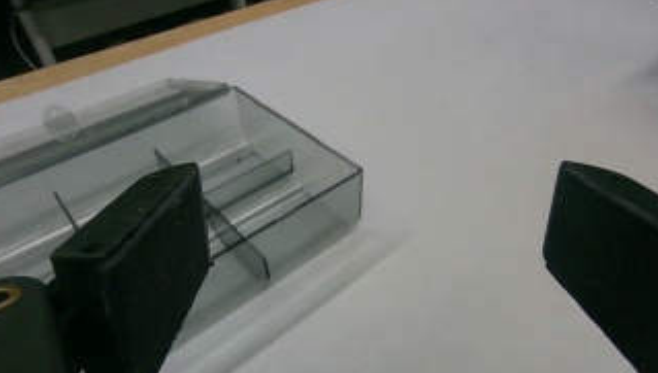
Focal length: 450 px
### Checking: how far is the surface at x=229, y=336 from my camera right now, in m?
0.205 metres

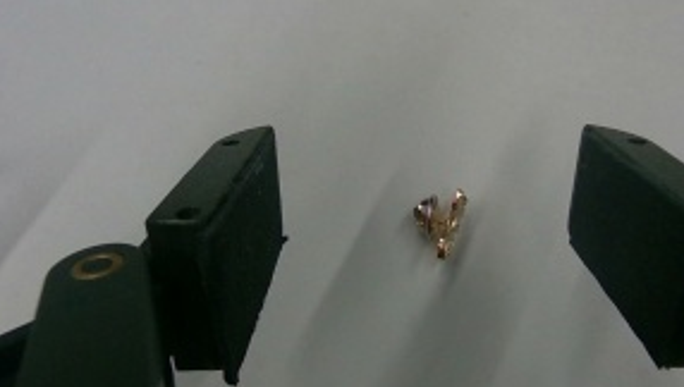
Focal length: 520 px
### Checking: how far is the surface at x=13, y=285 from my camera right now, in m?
0.139 metres

